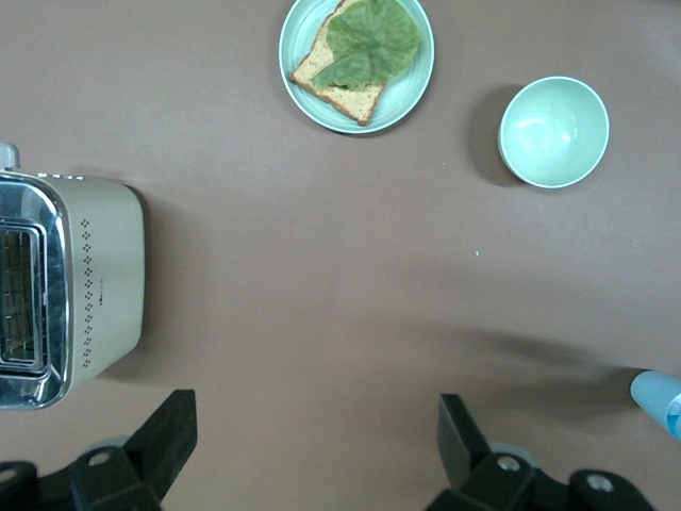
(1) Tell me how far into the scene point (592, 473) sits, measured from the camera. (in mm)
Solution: roughly 100 mm
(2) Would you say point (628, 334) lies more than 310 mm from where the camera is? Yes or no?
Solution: yes
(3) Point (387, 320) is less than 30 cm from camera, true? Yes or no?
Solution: no
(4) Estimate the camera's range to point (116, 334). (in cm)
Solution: roughly 52.1 cm
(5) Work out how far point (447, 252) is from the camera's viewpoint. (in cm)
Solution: roughly 58.4 cm
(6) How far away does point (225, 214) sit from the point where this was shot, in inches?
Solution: roughly 22.8 in
